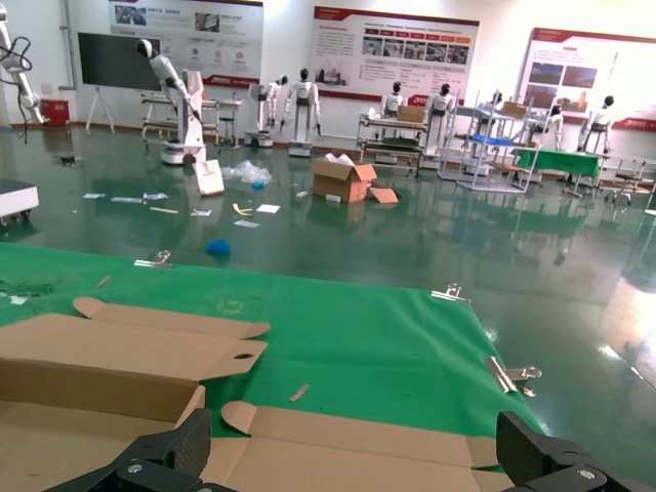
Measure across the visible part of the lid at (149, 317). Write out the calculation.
Real size ≈ 29.7 cm
Opposite edges: (74, 306), (264, 334)
Size in the image = √((264 - 74)² + (334 - 306)²) = 192 px
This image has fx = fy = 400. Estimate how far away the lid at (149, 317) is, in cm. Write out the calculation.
Distance from the camera = focal length × real size / size in the image = 400 × 29.7 / 192 = 61.9 cm
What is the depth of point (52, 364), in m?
0.424
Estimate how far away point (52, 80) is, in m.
6.082
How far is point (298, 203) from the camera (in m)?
4.173
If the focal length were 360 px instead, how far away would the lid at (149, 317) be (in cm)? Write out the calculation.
Distance from the camera = focal length × real size / size in the image = 360 × 29.7 / 192 = 55.7 cm
